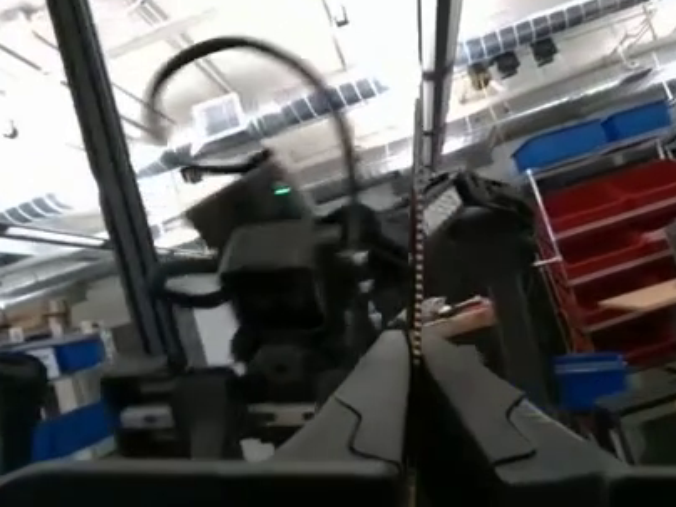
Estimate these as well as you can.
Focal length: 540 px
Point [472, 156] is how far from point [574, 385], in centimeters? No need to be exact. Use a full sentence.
The distance of point [574, 385] from point [472, 156] is about 226cm.
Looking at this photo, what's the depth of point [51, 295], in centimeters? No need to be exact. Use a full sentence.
From where the picture was taken, point [51, 295] is about 463cm away.
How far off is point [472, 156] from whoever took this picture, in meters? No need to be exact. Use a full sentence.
The z-distance from the camera to point [472, 156] is 4.42m.
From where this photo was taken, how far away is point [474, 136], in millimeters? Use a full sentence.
In this image, the depth of point [474, 136] is roughly 4424mm.
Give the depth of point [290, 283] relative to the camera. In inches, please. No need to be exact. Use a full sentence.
Measured from the camera, point [290, 283] is 10in away.
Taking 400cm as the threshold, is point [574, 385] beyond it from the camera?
No
